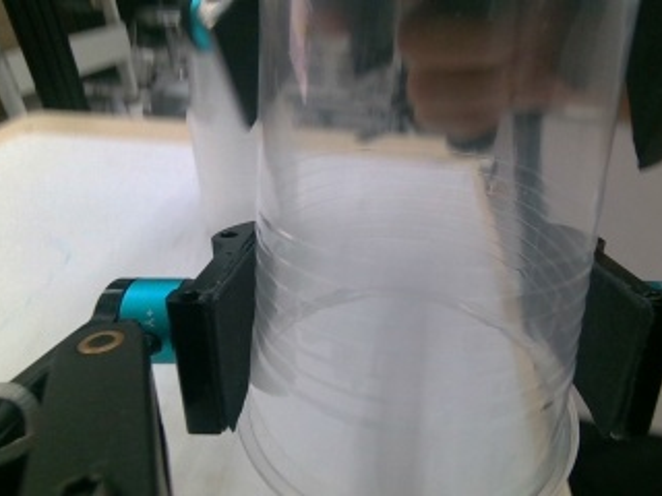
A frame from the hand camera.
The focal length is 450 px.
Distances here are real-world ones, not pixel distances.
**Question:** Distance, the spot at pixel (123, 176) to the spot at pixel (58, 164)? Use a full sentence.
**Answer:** The 3D distance between the spot at pixel (123, 176) and the spot at pixel (58, 164) comes to 0.076 m.

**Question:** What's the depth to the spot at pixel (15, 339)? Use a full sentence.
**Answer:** The photo places the spot at pixel (15, 339) at a depth of 0.270 m.

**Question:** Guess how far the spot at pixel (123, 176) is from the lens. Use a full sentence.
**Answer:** The estimated depth of the spot at pixel (123, 176) from the camera is 0.440 m.

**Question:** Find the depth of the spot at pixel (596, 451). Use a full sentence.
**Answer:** The distance between the lens and the spot at pixel (596, 451) is 0.325 m.

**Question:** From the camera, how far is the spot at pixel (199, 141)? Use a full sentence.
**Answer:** Looking through the camera, the spot at pixel (199, 141) is about 0.301 m away.

